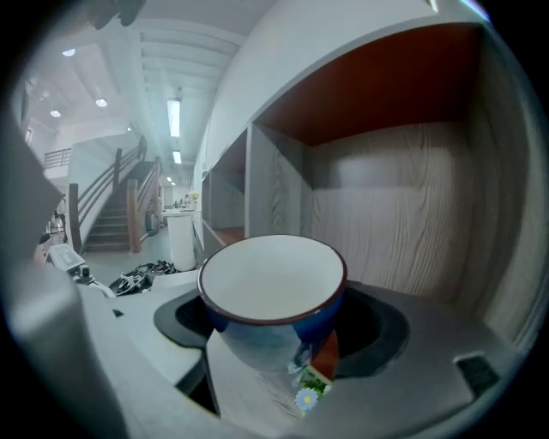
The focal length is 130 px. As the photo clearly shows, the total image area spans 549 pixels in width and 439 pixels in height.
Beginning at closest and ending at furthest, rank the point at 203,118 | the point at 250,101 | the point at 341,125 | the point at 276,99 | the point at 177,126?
the point at 276,99, the point at 341,125, the point at 250,101, the point at 177,126, the point at 203,118

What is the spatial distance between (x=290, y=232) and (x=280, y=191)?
0.071m

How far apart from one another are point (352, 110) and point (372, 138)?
60 millimetres

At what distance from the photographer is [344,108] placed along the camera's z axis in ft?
0.406

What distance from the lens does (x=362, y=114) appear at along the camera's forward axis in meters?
0.125

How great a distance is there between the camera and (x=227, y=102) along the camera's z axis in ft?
2.678

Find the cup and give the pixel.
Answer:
(273,282)

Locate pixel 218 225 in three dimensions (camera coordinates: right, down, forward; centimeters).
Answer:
(-19.7, 3.5, 44.2)

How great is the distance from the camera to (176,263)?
4.492 feet

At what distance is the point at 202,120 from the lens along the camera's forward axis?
6.229 feet

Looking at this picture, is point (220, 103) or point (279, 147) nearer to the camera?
point (279, 147)

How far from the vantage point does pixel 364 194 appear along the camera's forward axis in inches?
6.82

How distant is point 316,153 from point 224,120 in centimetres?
100.1

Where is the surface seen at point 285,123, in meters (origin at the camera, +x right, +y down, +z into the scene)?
(0.018, -0.141, 0.172)

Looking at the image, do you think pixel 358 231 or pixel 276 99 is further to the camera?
pixel 358 231

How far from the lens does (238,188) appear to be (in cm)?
47.5

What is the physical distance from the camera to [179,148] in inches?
105.90

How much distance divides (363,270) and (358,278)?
0.016 meters
